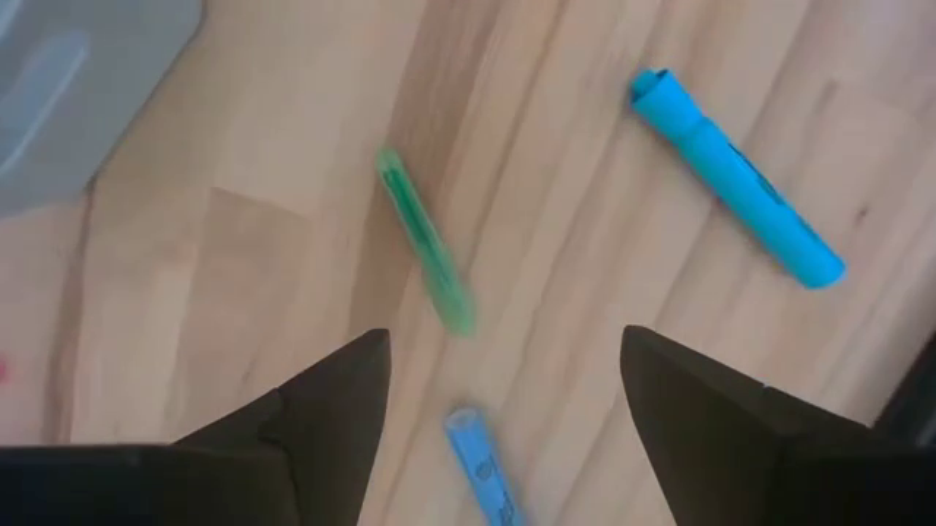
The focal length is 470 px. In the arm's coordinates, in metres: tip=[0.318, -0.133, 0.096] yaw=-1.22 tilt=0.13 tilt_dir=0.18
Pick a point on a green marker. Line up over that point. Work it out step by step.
Green marker: pixel (426, 263)
Spot straight below the gripper: (481, 252)
Gap right in the image ≈ -0.025 m
Gap up in the image ≈ -0.004 m
Image right, in the arm's axes = (cos(yaw), sin(yaw)) = (cos(-1.22), sin(-1.22)) = (0.344, -0.939)
Image up, in the arm's axes = (-sin(yaw), cos(yaw)) = (0.939, 0.344)
Move = gap right × image right + gap up × image up = -0.025 × (0.344, -0.939) + (-0.004) × (0.939, 0.344) = (-0.012, 0.022) m
Target = tip + move = (0.318, -0.133) + (-0.012, 0.022) = (0.306, -0.111) m
Distance to move = √((-0.012)² + 0.022²) = 0.025 m
Lined up before moving (within 0.02 m)? 0.025 ≥ 0.02, so no
